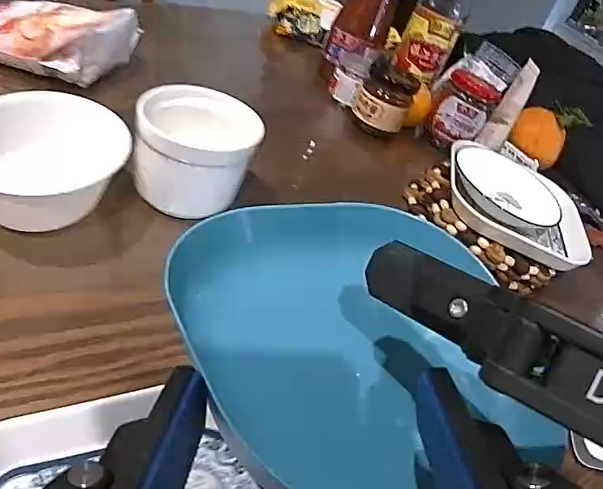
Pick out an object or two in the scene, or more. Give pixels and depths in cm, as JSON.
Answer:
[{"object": "blue dish", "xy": [302, 324], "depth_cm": 16.7}]

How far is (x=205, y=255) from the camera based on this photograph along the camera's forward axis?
165 mm

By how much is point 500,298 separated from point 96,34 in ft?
1.306

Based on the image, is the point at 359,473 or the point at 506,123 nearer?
the point at 359,473

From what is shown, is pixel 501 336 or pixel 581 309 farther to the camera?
pixel 581 309

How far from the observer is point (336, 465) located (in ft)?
0.435

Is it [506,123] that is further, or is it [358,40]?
[358,40]

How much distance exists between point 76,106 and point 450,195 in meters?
0.297

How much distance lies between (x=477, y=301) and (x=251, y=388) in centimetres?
7.2

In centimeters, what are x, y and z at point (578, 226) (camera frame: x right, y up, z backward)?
(25.7, 1.8, -41.1)

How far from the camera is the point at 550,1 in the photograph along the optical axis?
7.110 feet

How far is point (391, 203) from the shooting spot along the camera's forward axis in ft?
1.387

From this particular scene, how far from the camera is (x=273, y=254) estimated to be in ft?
0.589

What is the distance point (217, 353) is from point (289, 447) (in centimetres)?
3.6

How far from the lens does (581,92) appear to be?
0.715m

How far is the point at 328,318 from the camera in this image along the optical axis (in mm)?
171

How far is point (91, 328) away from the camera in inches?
9.20

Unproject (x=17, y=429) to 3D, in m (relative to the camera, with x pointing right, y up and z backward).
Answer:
(-0.112, -0.071, -0.161)
